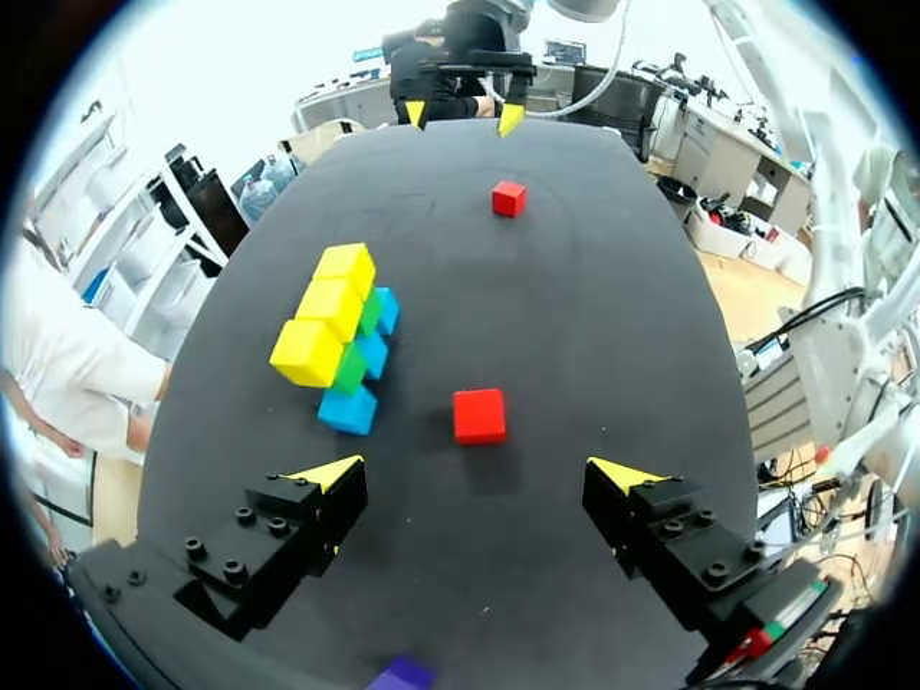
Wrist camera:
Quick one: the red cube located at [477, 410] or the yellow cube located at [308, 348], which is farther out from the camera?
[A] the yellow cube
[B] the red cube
B
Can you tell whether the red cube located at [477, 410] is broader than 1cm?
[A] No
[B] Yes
B
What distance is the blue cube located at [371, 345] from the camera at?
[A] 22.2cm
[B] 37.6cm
A
